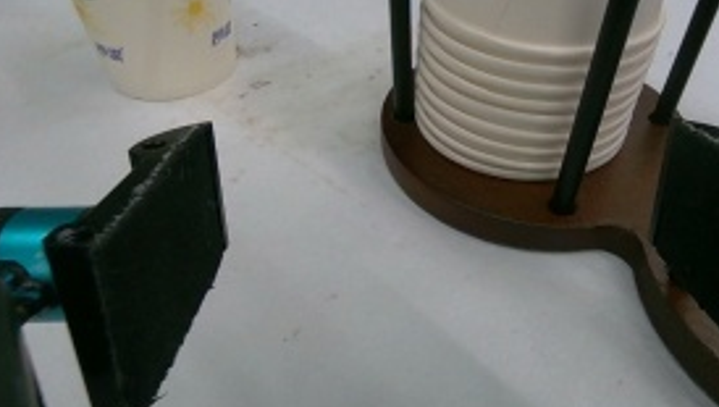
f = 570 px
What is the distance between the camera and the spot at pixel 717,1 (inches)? Depth: 6.5 in.
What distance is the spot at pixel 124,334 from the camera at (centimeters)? Its depth is about 7.4 cm.
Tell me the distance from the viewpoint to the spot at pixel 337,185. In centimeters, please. 19.2 cm or so.
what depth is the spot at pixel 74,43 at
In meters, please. Approximately 0.271 m.
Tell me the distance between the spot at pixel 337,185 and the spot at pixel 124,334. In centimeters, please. My estimate is 12.2 cm.
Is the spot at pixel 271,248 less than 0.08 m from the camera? no
